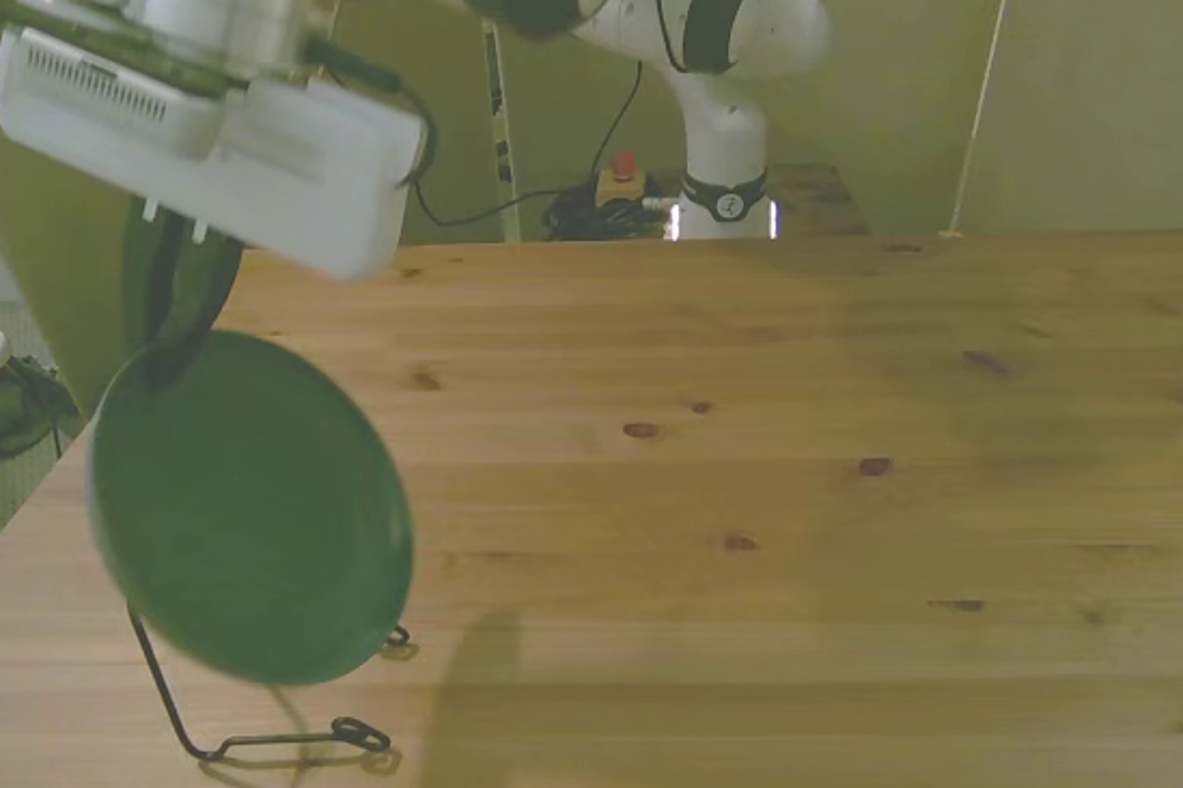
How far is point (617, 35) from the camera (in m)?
0.77
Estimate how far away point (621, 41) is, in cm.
77.8
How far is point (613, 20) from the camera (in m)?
0.76
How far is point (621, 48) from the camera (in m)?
0.79
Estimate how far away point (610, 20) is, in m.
0.76
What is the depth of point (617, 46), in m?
0.79
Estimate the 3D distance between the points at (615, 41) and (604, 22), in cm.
2.2
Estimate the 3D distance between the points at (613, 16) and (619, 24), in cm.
0.9
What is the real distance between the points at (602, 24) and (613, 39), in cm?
1.8
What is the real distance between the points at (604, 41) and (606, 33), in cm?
1.7
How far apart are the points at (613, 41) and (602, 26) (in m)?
0.02
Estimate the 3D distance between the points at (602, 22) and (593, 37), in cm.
3.0
